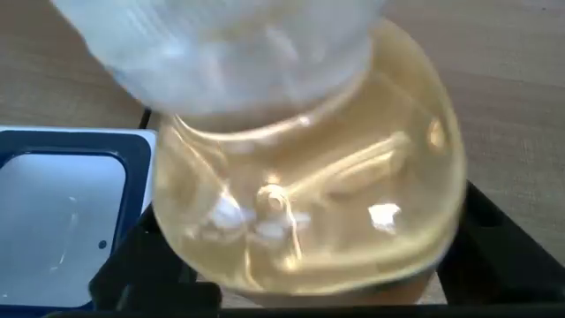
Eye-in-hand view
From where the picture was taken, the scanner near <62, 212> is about 13.1 cm away.
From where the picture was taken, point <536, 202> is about 19.1 cm away.
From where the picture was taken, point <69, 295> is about 11.5 cm away.
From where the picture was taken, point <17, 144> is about 14.1 cm away.
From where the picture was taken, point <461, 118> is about 22.5 cm away.
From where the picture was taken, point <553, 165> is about 20.4 cm away.
